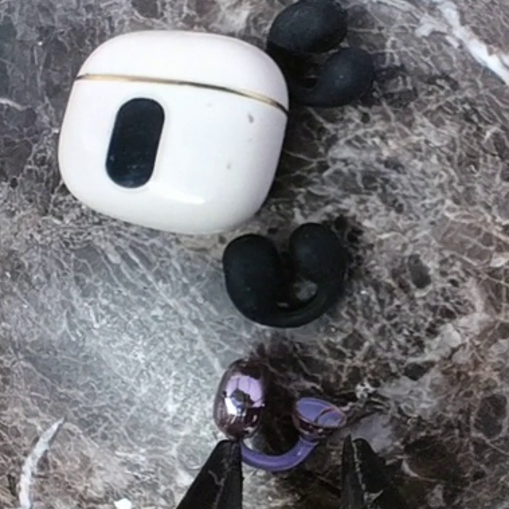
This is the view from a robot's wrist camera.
**Question:** What's the hand-relative offset to the dark earbud @ (x=309, y=27)?
**Answer:** right 0.1 inches, up 3.4 inches, forward 1.6 inches

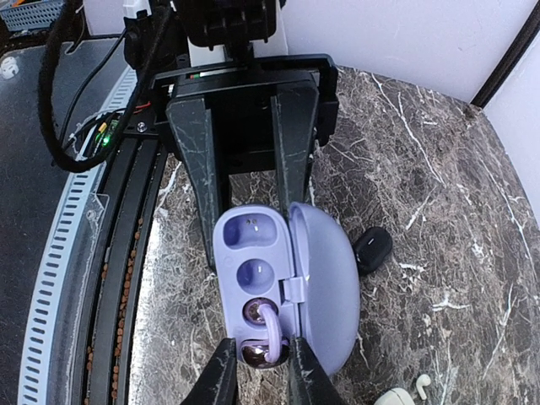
**Question:** What's the hand-relative offset to the purple charging case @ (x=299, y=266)?
**Answer:** right 0.5 inches, up 1.1 inches, forward 0.6 inches

